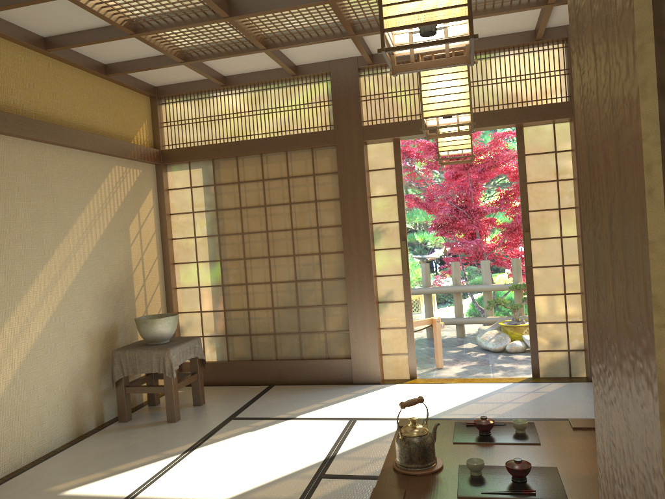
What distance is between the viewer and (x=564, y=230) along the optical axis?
16.6 feet

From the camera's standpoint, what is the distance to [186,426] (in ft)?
14.5

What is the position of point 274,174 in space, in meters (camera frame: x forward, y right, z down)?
(5.55, -0.56, -0.72)

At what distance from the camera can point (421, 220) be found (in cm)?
1137

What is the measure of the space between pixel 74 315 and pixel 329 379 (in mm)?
2318

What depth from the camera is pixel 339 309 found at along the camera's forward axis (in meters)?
5.45

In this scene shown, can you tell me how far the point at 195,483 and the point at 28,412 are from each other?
4.71ft

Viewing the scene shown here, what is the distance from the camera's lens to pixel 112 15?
3800mm

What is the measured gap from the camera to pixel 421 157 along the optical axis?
357 inches

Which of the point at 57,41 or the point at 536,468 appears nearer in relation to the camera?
the point at 536,468

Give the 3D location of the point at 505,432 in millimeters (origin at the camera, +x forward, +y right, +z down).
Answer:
(2840, 854, 902)

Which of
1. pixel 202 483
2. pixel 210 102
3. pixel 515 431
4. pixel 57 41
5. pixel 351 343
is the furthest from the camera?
pixel 210 102

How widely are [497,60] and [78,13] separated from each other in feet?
11.0

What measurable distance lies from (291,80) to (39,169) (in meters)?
2.39

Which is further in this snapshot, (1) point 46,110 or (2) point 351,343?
(2) point 351,343

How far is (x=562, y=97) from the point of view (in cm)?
491

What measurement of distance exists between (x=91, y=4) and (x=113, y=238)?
80.4 inches

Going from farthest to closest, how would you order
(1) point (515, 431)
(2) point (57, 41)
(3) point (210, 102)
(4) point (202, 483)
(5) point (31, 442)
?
(3) point (210, 102) → (2) point (57, 41) → (5) point (31, 442) → (4) point (202, 483) → (1) point (515, 431)

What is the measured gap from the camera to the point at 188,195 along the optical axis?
18.9 ft

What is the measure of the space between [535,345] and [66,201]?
4114mm

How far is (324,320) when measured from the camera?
5481 mm

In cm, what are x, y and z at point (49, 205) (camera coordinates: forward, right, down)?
(427, -210, -32)

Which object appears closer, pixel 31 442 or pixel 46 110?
pixel 31 442
